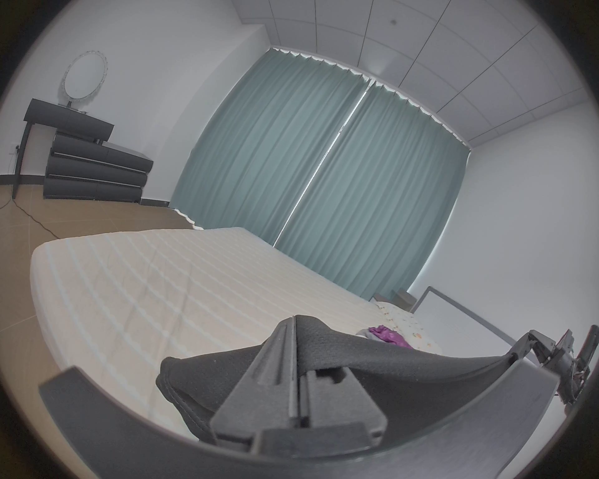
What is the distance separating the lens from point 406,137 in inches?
60.02

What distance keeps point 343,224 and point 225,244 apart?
48.30 inches

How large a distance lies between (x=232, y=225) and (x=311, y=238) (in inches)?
37.47

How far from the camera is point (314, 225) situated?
1.75 meters

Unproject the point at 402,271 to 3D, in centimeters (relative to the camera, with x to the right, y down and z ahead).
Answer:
(123.9, 38.7, 171.5)

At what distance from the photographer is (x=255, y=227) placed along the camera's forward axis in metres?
1.82

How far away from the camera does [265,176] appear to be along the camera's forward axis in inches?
68.79

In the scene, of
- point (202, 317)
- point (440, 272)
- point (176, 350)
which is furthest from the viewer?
point (440, 272)

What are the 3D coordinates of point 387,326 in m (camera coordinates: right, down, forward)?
(0.666, 0.661, 1.037)

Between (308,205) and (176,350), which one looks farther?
(308,205)

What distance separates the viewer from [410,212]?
162.1 centimetres

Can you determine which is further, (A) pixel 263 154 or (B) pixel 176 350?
(A) pixel 263 154

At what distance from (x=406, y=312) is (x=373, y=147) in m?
1.80

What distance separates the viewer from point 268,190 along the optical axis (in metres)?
1.76

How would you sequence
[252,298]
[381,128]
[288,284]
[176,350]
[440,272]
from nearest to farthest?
[176,350] → [252,298] → [288,284] → [440,272] → [381,128]

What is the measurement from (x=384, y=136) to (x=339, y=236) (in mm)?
1318

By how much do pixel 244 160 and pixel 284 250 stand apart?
1164 millimetres

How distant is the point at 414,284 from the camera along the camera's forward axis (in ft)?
5.41

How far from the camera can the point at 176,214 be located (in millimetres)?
1904

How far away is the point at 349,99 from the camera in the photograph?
1.54m

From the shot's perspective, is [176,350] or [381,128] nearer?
[176,350]

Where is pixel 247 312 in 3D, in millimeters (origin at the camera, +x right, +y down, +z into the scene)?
(-179, 254, 519)

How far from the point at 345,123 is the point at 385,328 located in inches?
78.95
